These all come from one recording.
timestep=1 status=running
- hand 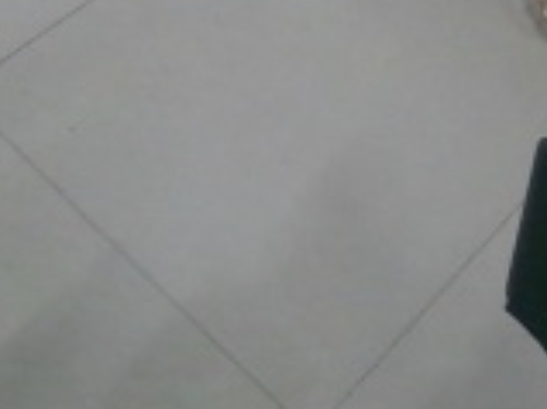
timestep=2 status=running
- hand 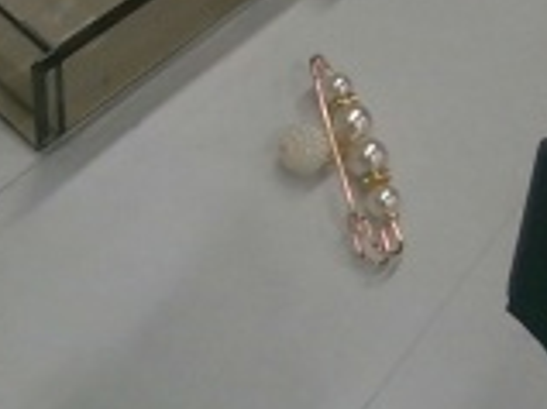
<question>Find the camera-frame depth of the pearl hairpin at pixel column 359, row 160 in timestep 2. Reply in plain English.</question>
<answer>Maybe 181 millimetres.</answer>
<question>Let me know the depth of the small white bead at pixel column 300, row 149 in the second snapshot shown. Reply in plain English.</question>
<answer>About 178 millimetres.</answer>
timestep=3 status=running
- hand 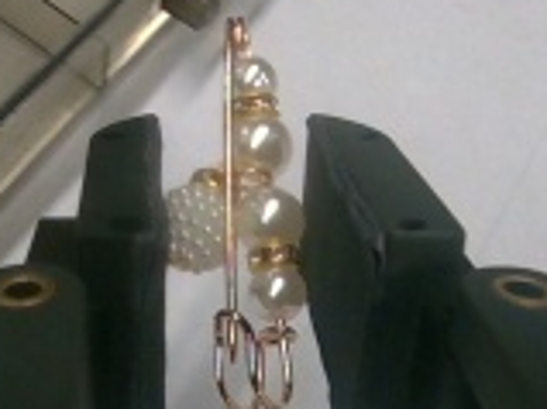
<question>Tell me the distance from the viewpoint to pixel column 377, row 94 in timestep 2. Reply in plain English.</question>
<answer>202 millimetres from the camera.</answer>
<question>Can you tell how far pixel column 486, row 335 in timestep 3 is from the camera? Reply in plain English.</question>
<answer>Roughly 74 millimetres from the viewpoint.</answer>
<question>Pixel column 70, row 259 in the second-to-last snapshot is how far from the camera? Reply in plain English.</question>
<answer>It's roughly 160 millimetres from the lens.</answer>
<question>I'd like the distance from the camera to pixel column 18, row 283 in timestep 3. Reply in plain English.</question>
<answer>Roughly 75 millimetres.</answer>
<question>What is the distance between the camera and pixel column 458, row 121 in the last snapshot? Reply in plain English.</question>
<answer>185 millimetres from the camera.</answer>
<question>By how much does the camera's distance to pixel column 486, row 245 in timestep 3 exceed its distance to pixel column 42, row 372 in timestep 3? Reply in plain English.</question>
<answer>Depth difference is 109 millimetres.</answer>
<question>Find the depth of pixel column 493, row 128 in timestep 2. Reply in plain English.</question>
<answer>The depth is 204 millimetres.</answer>
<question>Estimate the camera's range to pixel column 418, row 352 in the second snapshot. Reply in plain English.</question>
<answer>About 165 millimetres from the camera.</answer>
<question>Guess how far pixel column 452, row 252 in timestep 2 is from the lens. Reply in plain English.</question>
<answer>The depth is 181 millimetres.</answer>
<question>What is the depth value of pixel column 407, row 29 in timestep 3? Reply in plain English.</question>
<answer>Its depth is about 195 millimetres.</answer>
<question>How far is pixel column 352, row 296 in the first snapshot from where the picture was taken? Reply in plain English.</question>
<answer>I'd estimate 136 millimetres.</answer>
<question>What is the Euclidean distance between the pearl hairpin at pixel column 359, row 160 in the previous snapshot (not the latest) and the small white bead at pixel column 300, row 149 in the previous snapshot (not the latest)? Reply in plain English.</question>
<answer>Estimated: 14 millimetres.</answer>
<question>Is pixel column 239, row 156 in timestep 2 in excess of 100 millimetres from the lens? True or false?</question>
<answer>True</answer>
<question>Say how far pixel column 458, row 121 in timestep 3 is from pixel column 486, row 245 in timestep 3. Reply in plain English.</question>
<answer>Close to 32 millimetres.</answer>
